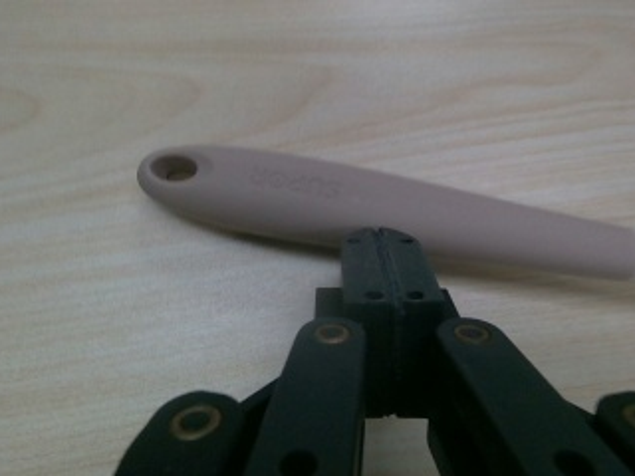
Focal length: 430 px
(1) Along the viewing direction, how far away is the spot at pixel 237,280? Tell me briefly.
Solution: The z-distance from the camera to the spot at pixel 237,280 is 118 mm.
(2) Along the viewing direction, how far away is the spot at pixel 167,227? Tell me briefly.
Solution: The z-distance from the camera to the spot at pixel 167,227 is 123 mm.
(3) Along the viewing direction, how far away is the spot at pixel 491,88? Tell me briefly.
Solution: The z-distance from the camera to the spot at pixel 491,88 is 140 mm.
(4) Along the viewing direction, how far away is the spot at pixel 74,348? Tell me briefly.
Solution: The z-distance from the camera to the spot at pixel 74,348 is 112 mm.
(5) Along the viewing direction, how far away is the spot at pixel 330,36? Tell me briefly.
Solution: The z-distance from the camera to the spot at pixel 330,36 is 146 mm.
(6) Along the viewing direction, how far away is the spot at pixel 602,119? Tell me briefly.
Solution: The z-distance from the camera to the spot at pixel 602,119 is 137 mm.
